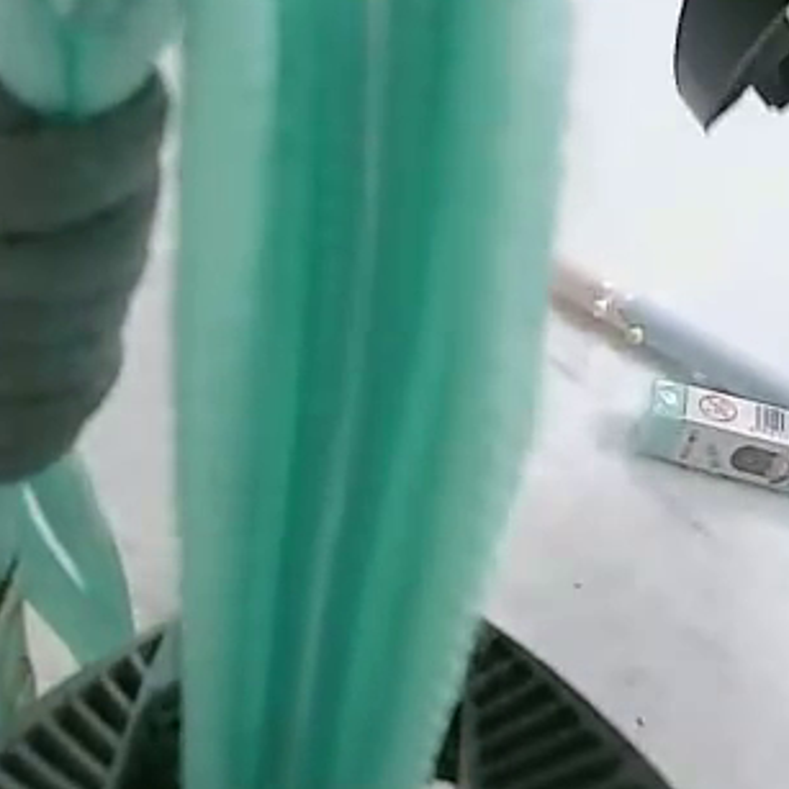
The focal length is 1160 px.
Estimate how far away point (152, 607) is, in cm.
27.0
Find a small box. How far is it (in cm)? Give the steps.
Pixel: (713, 433)
Endpoints: (749, 481), (769, 407)
Size in pixels = sqrt((769 - 749)**2 + (481 - 407)**2) = 77 px
Actual size ~ 2.1 cm
Depth = focal length * actual size / size in pixels = 1160 * 2.1 / 77 = 31.6 cm
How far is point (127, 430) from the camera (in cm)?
30.6
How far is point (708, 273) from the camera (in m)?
0.377
